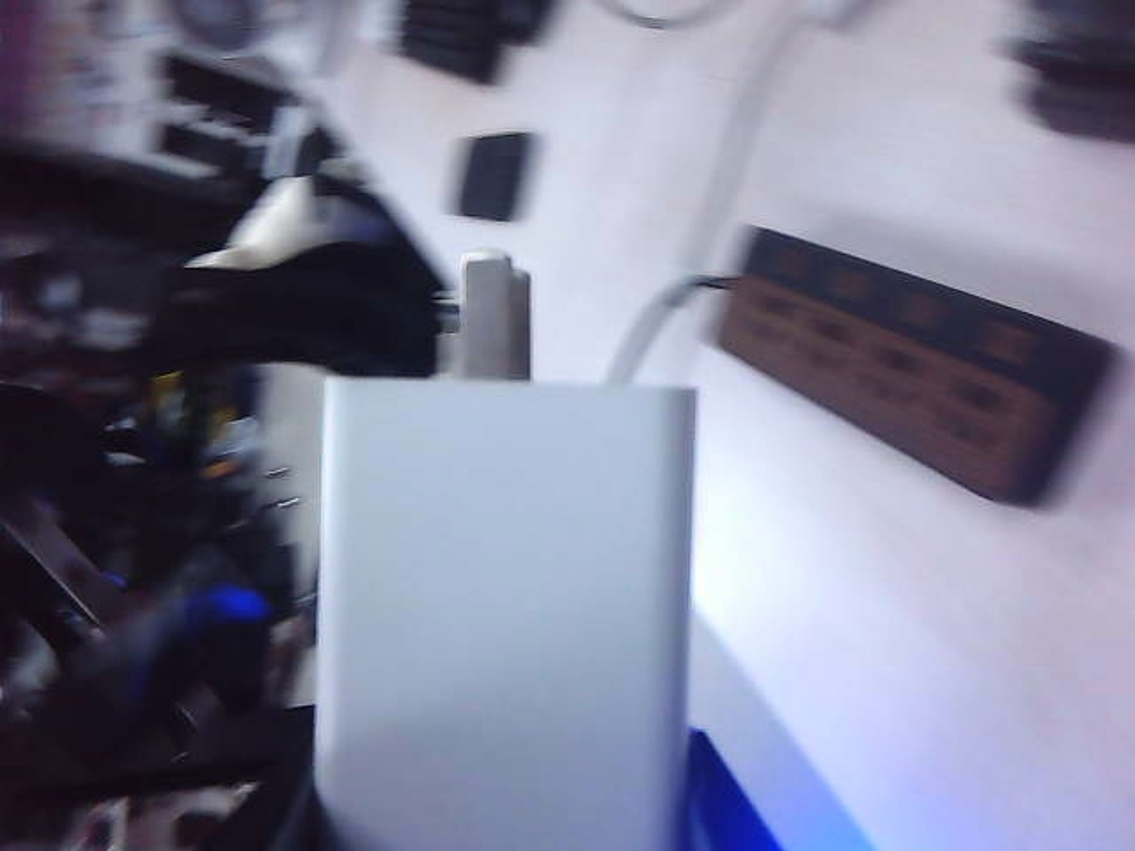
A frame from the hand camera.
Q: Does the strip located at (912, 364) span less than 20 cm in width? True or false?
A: True.
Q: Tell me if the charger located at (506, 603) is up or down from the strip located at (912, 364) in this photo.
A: Down.
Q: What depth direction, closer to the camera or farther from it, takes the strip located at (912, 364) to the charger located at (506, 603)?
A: Closer.
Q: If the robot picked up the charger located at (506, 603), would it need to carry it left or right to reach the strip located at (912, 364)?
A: Right.
